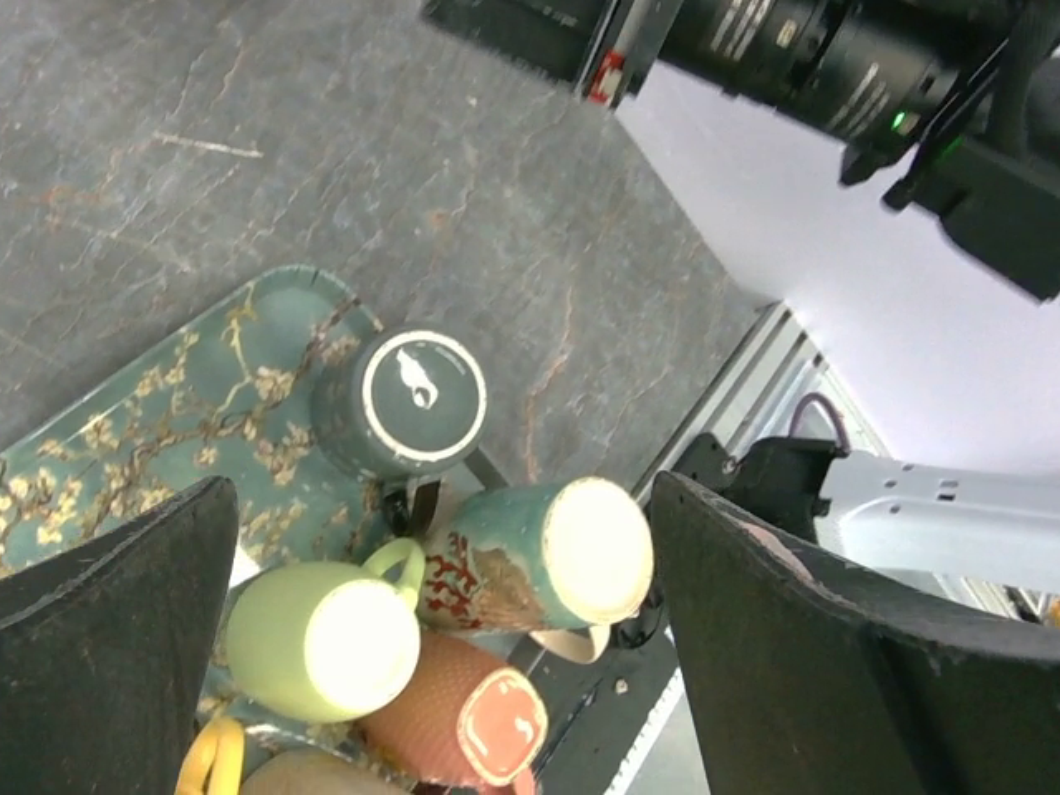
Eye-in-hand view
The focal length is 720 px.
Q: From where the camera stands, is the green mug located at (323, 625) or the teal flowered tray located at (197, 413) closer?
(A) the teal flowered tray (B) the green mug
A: B
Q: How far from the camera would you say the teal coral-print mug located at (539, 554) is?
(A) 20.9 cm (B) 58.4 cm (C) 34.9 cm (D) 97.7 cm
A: C
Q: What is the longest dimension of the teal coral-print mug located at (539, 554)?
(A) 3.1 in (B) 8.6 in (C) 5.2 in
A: C
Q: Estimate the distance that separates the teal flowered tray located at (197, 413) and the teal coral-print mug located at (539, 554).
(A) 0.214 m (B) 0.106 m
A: A
